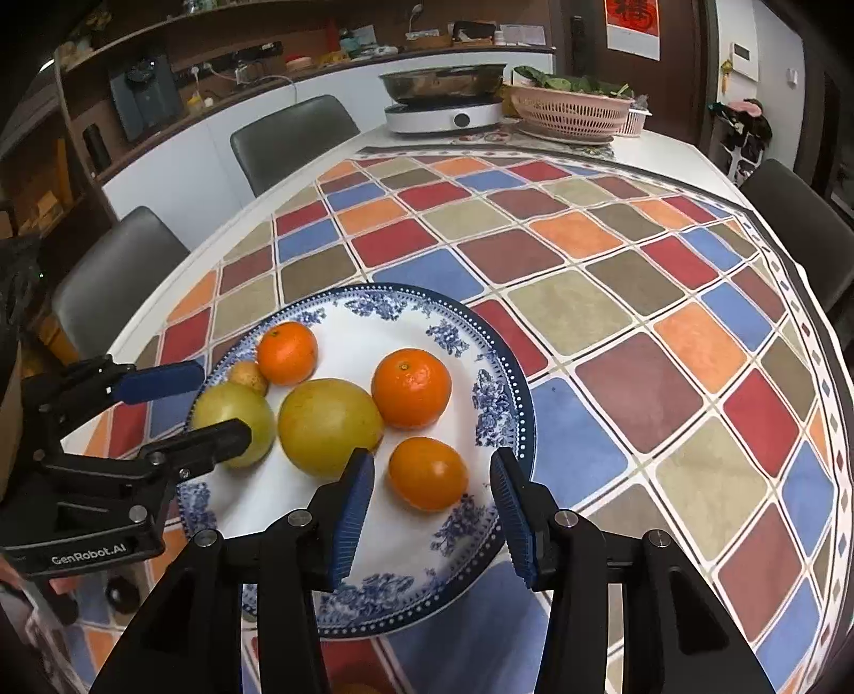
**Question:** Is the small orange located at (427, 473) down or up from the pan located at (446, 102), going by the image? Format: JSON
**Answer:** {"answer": "down"}

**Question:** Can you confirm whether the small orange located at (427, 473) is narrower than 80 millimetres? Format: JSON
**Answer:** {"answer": true}

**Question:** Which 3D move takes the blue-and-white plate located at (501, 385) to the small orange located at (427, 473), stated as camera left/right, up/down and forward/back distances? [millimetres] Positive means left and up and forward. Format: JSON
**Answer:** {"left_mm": 38, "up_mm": -34, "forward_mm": -37}

